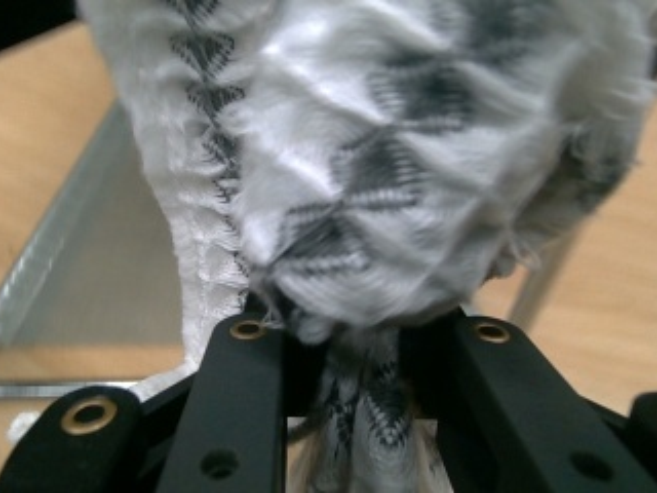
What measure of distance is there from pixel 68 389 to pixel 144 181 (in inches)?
6.59

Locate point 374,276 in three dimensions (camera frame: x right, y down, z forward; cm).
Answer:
(0.6, 0.4, 6.4)

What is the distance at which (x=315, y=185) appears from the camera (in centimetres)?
6.5

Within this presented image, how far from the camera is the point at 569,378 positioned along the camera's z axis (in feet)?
0.699

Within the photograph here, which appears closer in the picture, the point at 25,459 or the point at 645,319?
the point at 25,459

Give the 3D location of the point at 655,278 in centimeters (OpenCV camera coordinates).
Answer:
(18.1, 1.8, 25.5)

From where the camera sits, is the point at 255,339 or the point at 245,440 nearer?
the point at 245,440

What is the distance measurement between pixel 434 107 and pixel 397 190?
0.013 meters

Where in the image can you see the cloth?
(366, 163)

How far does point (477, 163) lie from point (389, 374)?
0.127 ft

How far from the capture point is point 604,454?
0.050 metres

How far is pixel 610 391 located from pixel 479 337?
0.584ft

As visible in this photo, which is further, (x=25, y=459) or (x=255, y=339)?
(x=255, y=339)

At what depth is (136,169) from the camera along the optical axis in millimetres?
341

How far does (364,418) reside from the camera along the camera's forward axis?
7.7 cm

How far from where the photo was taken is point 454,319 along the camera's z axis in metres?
0.078

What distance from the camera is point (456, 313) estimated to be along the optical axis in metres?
0.080

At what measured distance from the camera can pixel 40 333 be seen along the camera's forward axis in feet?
0.774
